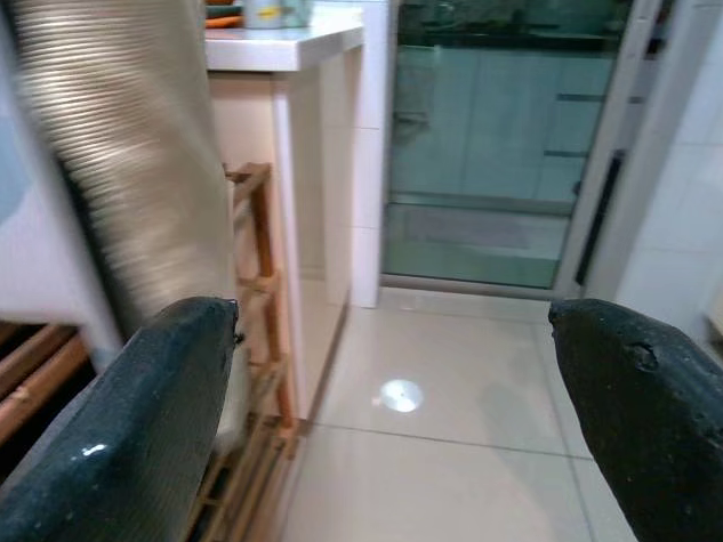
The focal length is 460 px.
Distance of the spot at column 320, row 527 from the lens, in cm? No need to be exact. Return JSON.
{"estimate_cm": 83}
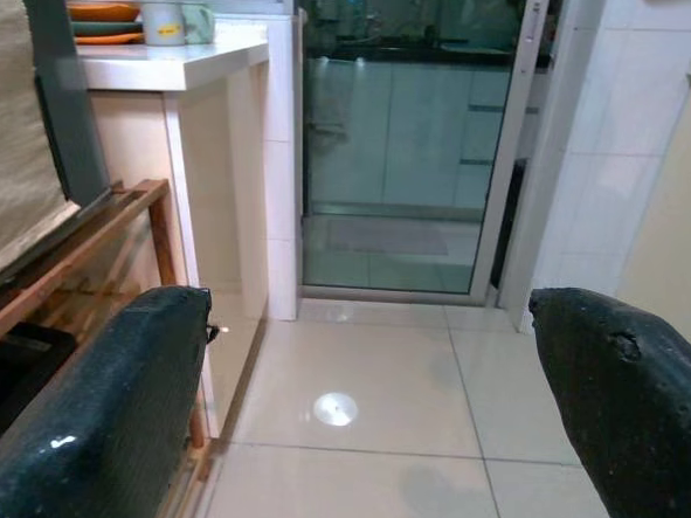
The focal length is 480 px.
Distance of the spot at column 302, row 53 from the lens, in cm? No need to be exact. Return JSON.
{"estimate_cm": 117}
